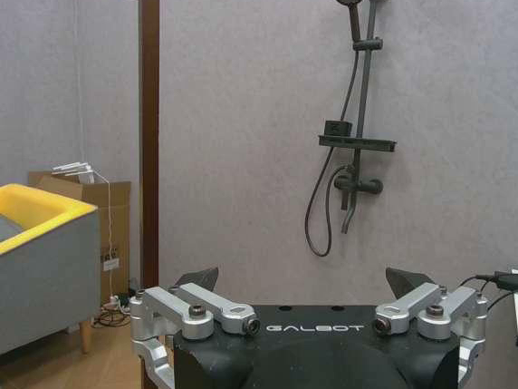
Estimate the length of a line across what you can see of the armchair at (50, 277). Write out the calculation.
Real size: about 62.2 cm
Endpoints: (50, 192), (50, 334)
Size in pixels = 334 - 192 = 142 px
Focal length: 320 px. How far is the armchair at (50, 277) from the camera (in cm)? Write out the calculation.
Distance from the camera = focal length * real size / size in pixels = 320 * 62.2 / 142 = 140.2 cm
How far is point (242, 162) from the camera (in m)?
1.49
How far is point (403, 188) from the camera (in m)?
1.14
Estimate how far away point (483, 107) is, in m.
1.00
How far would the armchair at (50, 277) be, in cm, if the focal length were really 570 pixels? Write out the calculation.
Distance from the camera = focal length * real size / size in pixels = 570 * 62.2 / 142 = 249.7 cm
